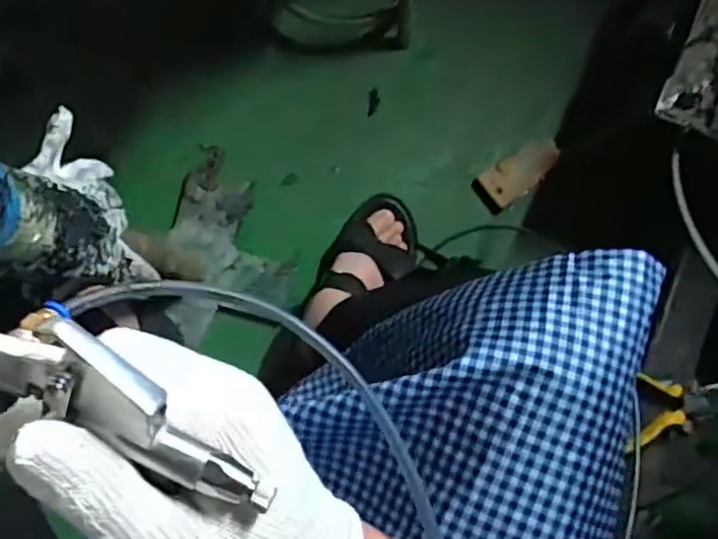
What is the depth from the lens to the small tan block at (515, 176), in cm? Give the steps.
Opposite edges: (480, 200), (557, 147)
Physical span across the line of sight: about 12.9 cm
Span in the image = sqrt((557 - 480)^2 + (200 - 147)^2) = 93 px
Focal length: about 650 px
Depth = focal length * physical span / span in the image = 650 * 12.9 / 93 = 90.2 cm
